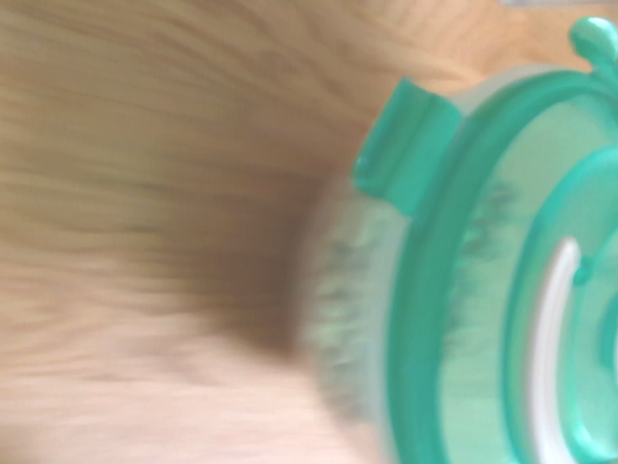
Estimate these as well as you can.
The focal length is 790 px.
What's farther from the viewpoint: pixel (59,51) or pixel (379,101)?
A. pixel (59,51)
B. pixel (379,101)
B

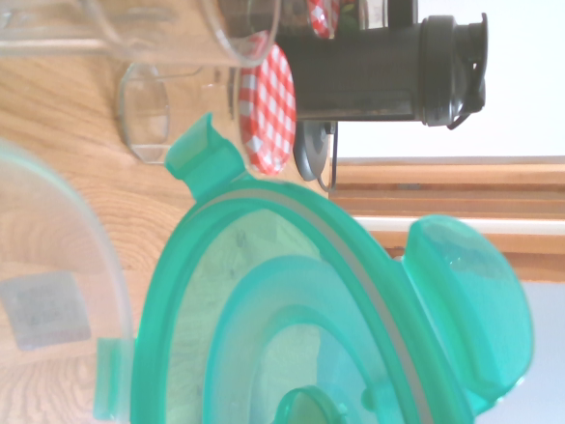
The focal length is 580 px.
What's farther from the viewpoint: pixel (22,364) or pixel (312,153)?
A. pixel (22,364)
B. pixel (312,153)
B

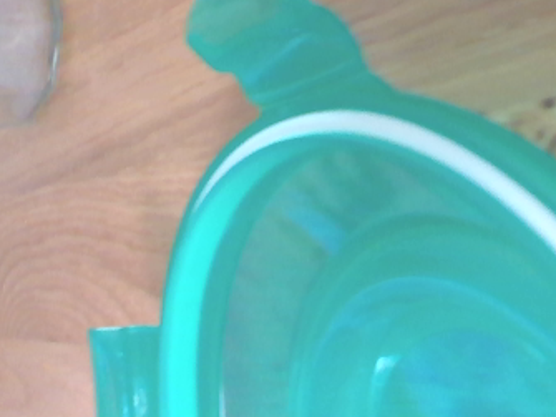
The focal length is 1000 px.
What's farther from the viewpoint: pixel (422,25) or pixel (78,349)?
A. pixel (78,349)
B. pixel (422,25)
A

